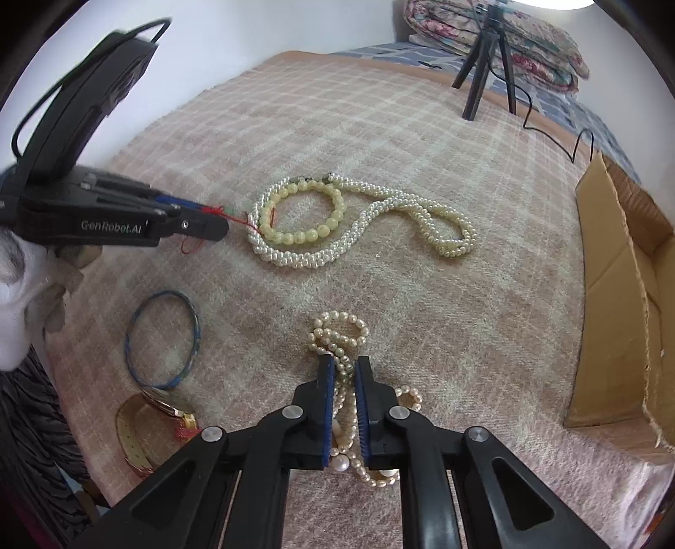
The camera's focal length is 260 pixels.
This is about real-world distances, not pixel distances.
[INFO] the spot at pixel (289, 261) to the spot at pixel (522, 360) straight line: 14.8 cm
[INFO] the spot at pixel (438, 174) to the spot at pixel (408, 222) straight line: 6.6 cm
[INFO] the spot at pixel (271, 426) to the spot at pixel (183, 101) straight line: 58.6 cm
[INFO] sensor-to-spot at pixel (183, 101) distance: 34.3 cm
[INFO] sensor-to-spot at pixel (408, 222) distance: 16.2 cm
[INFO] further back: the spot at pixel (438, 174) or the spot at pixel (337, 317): the spot at pixel (438, 174)
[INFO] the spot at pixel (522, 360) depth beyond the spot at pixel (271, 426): 5.0 cm
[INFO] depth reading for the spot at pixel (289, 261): 14.9 cm
